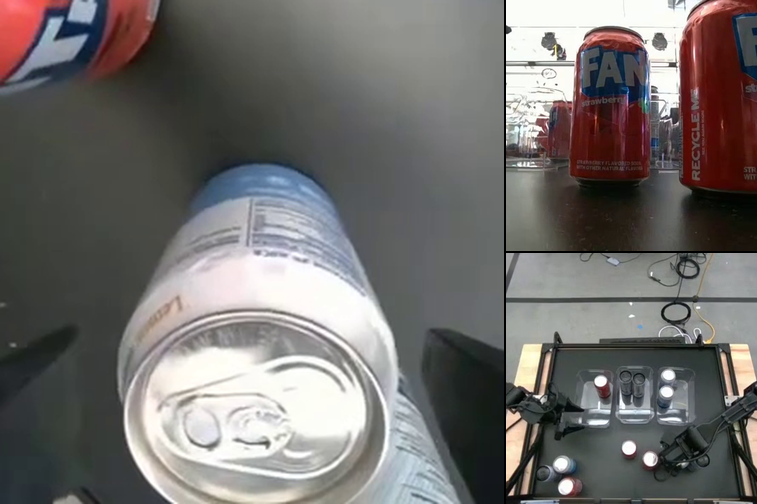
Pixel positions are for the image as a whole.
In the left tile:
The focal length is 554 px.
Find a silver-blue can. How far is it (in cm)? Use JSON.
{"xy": [260, 385], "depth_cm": 11.7}
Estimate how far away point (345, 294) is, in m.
0.12
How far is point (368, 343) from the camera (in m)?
0.12
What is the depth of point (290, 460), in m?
0.12
